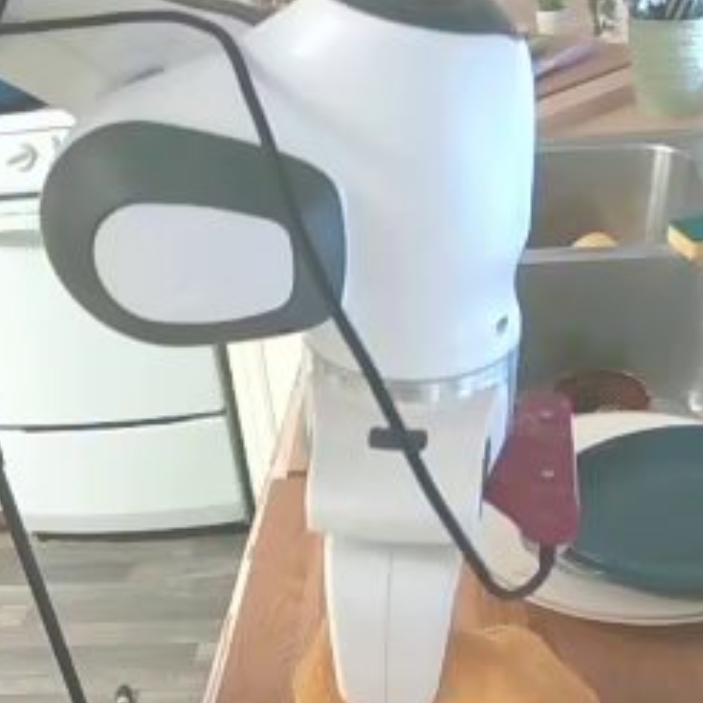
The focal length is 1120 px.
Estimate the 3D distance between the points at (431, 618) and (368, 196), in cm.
15.3
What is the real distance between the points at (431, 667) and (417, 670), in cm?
0.6
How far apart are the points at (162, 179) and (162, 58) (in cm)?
8.1
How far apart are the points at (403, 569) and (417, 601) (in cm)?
1.3
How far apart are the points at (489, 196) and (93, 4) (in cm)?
19.6
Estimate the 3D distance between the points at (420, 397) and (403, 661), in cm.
9.9
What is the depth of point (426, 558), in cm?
41.2
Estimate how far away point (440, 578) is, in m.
0.409
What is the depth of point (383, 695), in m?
0.433
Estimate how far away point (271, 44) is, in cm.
37.4
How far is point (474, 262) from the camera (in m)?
0.394
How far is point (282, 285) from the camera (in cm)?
38.5
